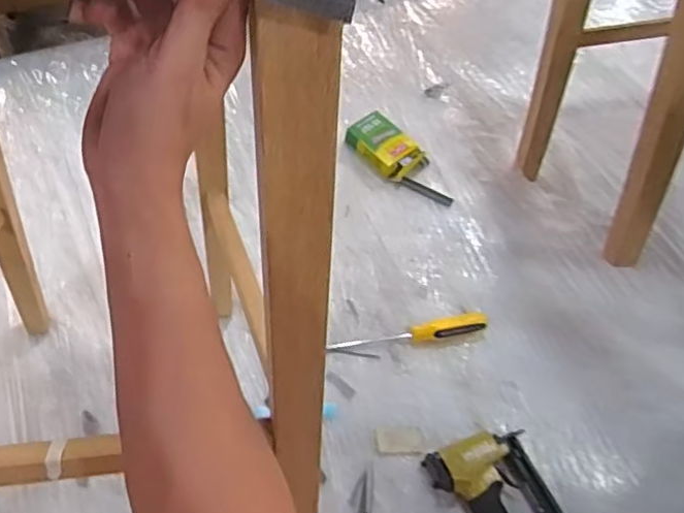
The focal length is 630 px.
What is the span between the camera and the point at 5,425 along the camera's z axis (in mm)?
808

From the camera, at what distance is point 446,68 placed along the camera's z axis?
1287 millimetres

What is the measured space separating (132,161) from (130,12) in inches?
3.39

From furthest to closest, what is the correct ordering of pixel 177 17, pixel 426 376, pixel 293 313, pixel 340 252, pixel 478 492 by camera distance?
pixel 340 252
pixel 426 376
pixel 478 492
pixel 293 313
pixel 177 17

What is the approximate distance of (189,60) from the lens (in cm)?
27.6

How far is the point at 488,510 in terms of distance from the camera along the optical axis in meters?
0.851

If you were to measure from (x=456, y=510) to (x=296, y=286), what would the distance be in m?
0.576

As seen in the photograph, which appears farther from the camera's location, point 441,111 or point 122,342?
point 441,111

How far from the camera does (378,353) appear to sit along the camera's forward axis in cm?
95.1

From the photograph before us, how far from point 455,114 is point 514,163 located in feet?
0.498

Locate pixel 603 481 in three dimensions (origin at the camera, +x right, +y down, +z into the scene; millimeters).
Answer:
(331, 293, 910)

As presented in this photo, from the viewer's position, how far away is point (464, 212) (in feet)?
3.619

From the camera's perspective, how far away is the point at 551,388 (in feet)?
3.164

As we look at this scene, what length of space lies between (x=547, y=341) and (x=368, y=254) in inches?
11.42

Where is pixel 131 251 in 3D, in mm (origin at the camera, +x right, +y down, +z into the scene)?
(-107, -3, 305)

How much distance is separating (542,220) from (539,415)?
315 mm

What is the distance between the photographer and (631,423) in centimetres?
96.3

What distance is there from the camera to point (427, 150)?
1169mm

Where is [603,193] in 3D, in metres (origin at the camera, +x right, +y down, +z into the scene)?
(0.432, -0.110, 1.160)

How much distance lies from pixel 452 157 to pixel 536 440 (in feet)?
1.626

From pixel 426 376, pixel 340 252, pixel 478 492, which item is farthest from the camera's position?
pixel 340 252

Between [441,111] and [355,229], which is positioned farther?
[441,111]

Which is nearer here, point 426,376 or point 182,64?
point 182,64
